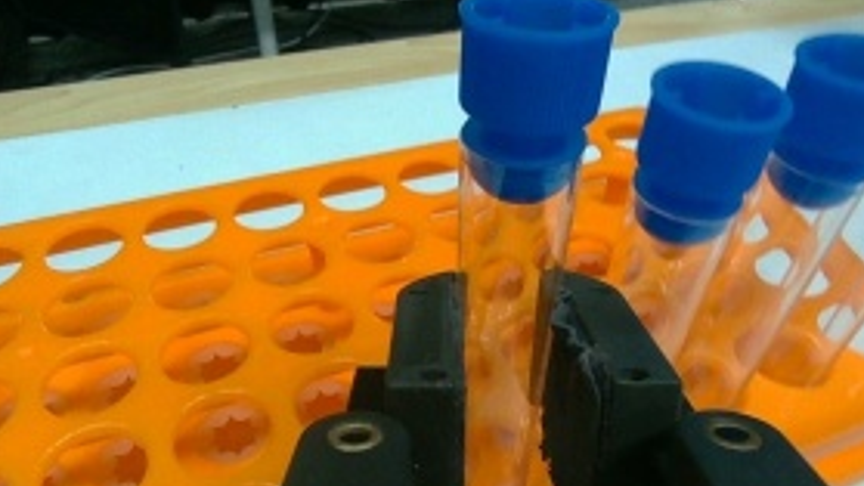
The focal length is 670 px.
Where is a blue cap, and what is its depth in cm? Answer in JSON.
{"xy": [518, 75], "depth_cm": 6.1}
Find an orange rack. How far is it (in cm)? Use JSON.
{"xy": [63, 373], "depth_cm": 13.5}
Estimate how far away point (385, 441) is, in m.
0.070
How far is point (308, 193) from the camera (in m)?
0.179
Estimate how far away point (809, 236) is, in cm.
10.0
